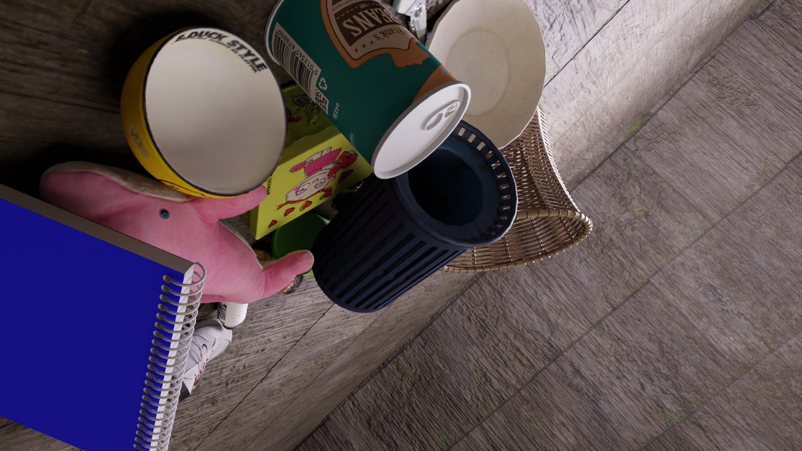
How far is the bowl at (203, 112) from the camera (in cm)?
41.4
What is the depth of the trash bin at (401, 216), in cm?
63.5
